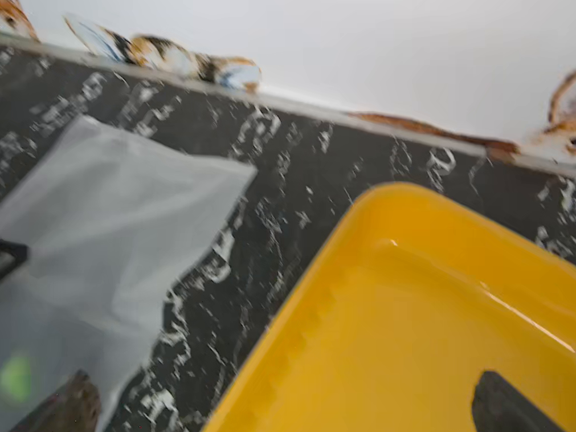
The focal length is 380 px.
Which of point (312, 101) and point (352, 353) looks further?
point (312, 101)

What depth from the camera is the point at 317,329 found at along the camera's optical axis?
0.340m

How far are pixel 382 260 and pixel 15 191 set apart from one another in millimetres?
399

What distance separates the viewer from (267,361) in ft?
0.923

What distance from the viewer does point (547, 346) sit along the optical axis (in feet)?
1.082

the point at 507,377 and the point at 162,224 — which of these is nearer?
the point at 507,377

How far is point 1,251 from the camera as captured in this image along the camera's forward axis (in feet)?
1.018

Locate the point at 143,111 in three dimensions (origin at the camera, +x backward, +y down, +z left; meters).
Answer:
(-0.472, -0.124, 0.183)

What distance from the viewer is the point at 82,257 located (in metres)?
0.385

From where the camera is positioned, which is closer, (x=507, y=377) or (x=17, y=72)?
(x=507, y=377)

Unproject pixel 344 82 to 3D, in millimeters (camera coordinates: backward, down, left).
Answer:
(-445, -150, -68)

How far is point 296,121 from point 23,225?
1.032 feet

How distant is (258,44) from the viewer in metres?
0.436

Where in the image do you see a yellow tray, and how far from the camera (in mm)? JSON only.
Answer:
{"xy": [407, 301], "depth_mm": 352}

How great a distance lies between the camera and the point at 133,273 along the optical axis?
1.237 feet

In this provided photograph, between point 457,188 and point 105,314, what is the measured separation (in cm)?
37.1

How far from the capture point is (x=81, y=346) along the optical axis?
0.348 metres

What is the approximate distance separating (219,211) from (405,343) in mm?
214
